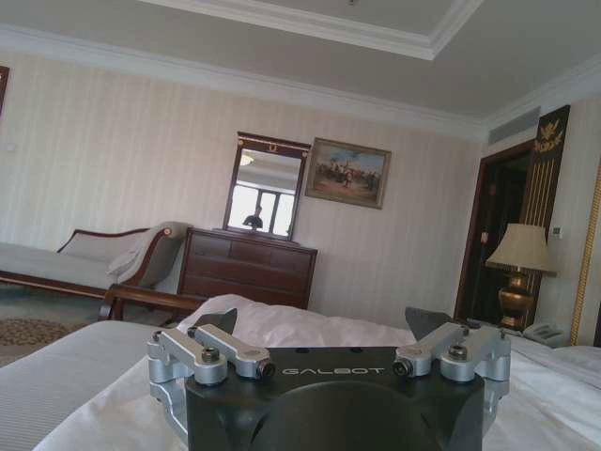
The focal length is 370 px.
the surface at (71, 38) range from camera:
3.4 metres
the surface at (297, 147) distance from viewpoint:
3.5 metres
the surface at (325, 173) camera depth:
3.6 metres
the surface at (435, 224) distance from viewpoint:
3.7 metres
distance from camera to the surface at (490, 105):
3.3 metres
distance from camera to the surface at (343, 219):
3.6 metres
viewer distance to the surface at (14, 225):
3.4 metres
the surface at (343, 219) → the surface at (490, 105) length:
1.7 metres
